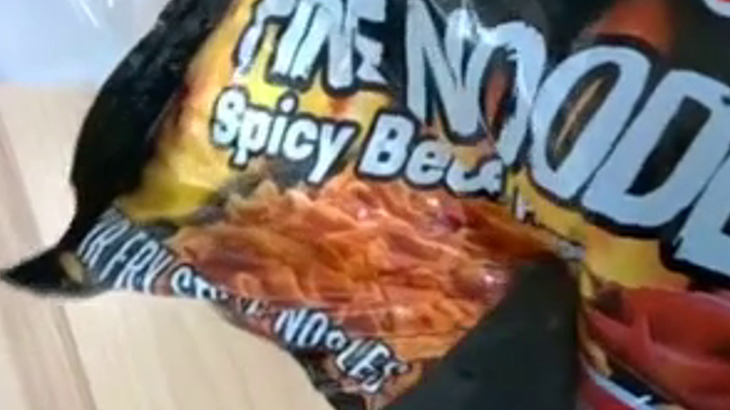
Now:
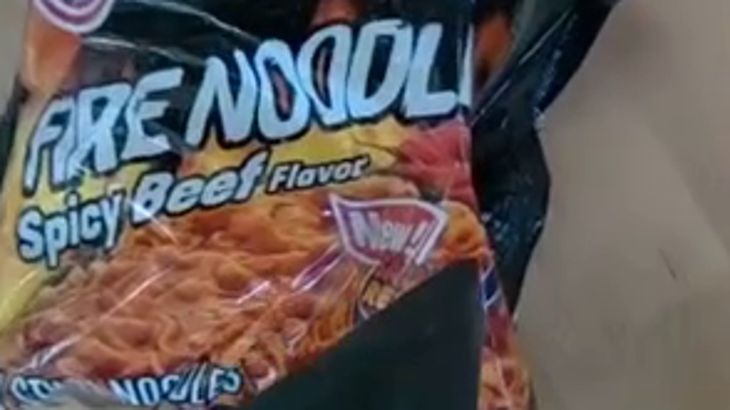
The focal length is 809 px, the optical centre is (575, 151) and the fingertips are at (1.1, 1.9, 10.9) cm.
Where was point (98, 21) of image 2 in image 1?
out of view
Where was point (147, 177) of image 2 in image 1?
[384, 118]
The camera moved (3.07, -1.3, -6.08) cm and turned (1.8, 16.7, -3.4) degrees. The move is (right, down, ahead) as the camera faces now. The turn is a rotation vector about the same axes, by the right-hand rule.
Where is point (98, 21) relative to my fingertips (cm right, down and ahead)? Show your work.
In image 1: out of view, so can't triangulate
Depth by eye ≈ 15.7 cm
Right of the camera ≈ -9.4 cm
Down from the camera ≈ -2.6 cm
From the fingertips = (right, down, depth) - fingertips = (-9.4, -2.6, 15.7) - (1.1, 1.9, 10.9) = (-10.5, -4.5, 4.8) cm
If I closed now, would that point be between the fingertips? no
